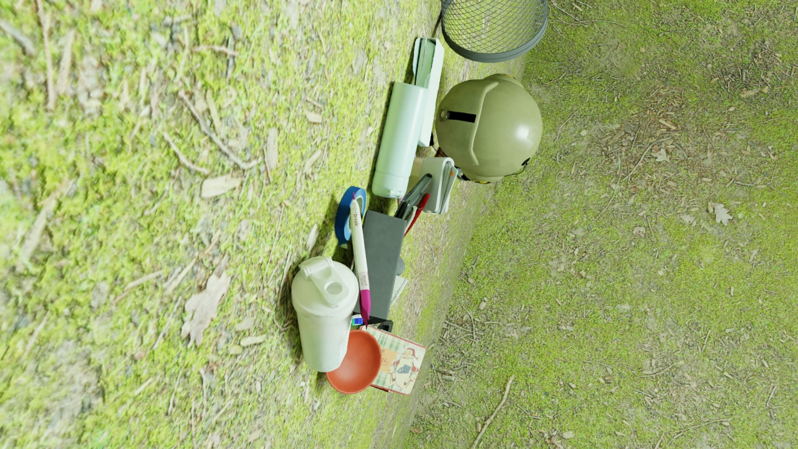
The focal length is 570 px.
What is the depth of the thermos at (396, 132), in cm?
103.1
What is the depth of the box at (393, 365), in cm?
119.3
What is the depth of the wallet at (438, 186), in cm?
117.9
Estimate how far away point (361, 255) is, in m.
0.846
